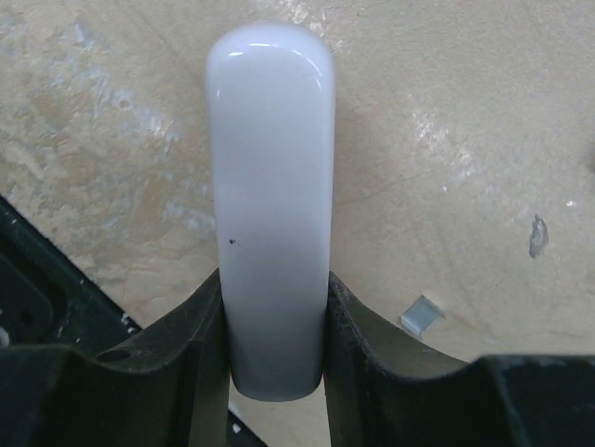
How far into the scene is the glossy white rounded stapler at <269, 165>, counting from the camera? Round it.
I'd estimate 9 cm.
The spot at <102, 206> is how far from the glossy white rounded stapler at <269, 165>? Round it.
About 11 cm apart.
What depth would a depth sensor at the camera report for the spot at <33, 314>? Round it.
It's roughly 18 cm from the lens.
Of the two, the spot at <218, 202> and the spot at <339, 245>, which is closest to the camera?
Closer: the spot at <218, 202>
